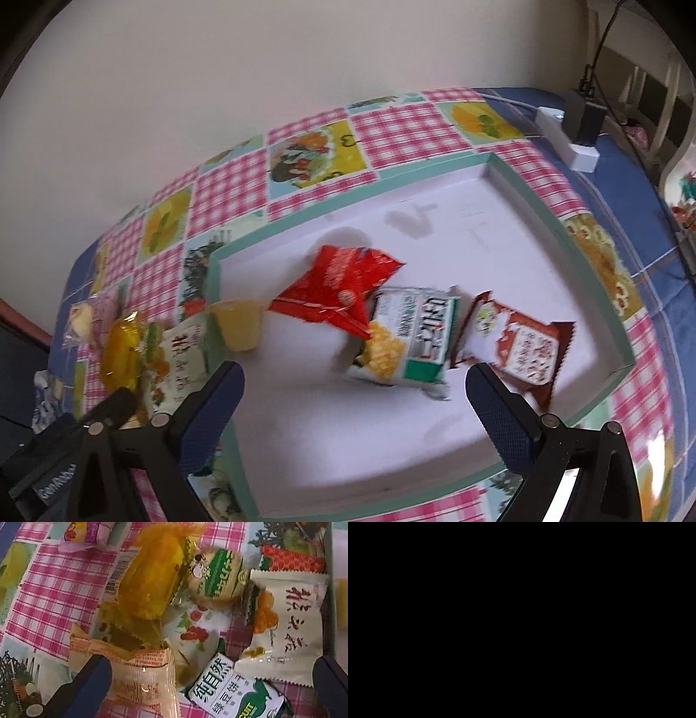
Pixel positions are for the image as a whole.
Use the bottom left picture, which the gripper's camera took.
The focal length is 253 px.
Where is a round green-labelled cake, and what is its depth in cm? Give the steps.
Pixel: (218, 576)
Endpoints: (211, 606), (224, 548)
Size in pixels = sqrt((224 - 211)**2 + (606 - 548)**2) = 59 px
Actual size ~ 5.1 cm
Distance = focal length * actual size / size in pixels = 253 * 5.1 / 59 = 21.9 cm
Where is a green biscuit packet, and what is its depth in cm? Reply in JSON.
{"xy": [240, 695], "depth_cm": 16.3}
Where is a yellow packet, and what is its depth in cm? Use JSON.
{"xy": [154, 576], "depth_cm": 18.9}
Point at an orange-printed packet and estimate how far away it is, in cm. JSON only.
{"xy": [138, 675], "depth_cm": 15.9}
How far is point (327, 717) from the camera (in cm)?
17.2
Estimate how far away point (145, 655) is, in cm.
16.7
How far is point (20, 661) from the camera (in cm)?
20.9
